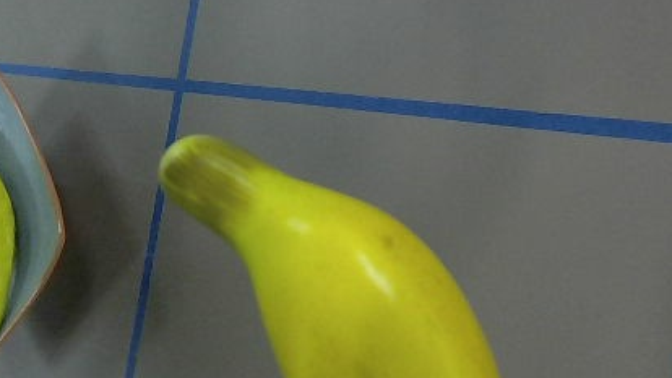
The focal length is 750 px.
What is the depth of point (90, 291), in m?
0.628
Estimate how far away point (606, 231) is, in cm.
38.9
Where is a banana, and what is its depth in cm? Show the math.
Location: (382, 354)
Edge pixels: (278, 359), (450, 275)
Size in pixels = √((450 − 278)² + (359 − 275)²) = 191 px
Real size ≈ 3.5 cm
Distance = focal length × real size ÷ size in pixels = 750 × 3.5 ÷ 191 = 13.7 cm
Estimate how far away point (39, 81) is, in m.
0.716
